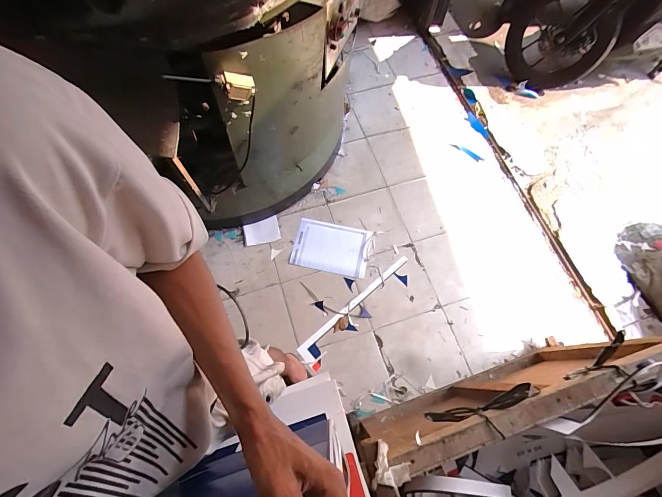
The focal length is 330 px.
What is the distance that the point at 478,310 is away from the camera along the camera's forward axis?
1.360 m

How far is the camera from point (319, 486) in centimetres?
27.6

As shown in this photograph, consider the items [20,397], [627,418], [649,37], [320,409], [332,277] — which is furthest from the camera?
[649,37]

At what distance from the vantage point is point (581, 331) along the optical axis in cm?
133.0

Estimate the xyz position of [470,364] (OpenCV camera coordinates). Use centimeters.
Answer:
(54.5, 45.2, 128.4)

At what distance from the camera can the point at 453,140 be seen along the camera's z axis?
1.656 meters

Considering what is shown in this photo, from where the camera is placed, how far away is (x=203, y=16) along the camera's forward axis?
677 mm

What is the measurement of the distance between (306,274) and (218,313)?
108.4 centimetres

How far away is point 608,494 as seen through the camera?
703mm

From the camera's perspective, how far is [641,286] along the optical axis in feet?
4.609

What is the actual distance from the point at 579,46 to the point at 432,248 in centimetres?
128.3

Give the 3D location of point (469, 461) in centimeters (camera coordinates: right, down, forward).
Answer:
(33.2, 51.4, 79.2)

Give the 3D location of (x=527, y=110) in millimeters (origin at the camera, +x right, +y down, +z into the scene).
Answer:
(1044, -734, 1744)

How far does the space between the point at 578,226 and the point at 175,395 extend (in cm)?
177.1

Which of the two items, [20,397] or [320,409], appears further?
[320,409]

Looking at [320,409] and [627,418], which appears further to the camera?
[627,418]

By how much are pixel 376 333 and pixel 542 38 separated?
1718mm

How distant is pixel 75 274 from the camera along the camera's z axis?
0.518 ft

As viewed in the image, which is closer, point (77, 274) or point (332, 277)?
point (77, 274)

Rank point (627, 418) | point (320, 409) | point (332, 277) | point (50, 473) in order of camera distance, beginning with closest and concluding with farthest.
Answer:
1. point (50, 473)
2. point (320, 409)
3. point (627, 418)
4. point (332, 277)

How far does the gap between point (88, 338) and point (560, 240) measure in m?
1.757

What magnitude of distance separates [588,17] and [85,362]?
7.341ft

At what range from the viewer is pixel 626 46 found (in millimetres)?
1623
